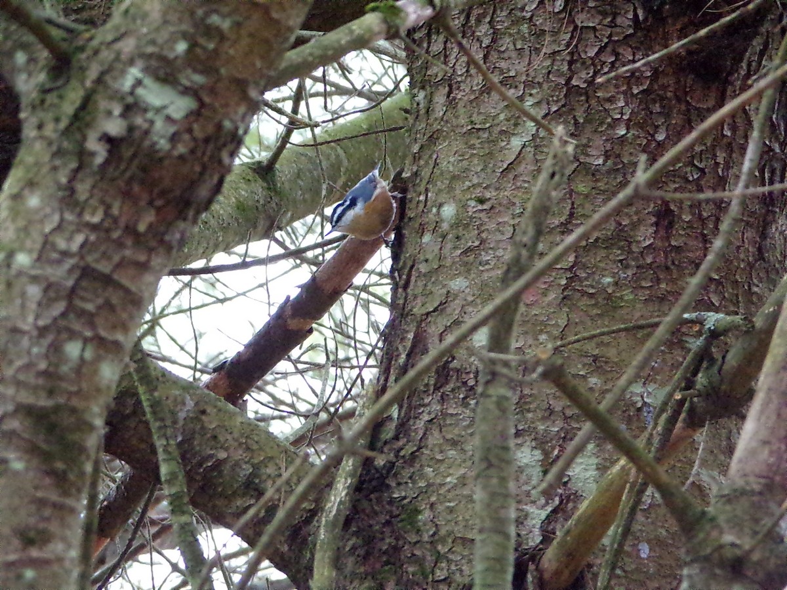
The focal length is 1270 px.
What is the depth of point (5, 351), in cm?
70.0
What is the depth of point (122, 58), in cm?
71.5
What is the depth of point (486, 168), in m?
1.12
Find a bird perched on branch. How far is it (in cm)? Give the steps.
Location: (365, 208)
Edges: (343, 233), (387, 183)
Size in pixels = sqrt((387 - 343)^2 + (233 - 183)^2) = 67 px
Actual size: about 7.5 cm
Depth = focal length * actual size / size in pixels = 1270 * 7.5 / 67 = 142.2 cm
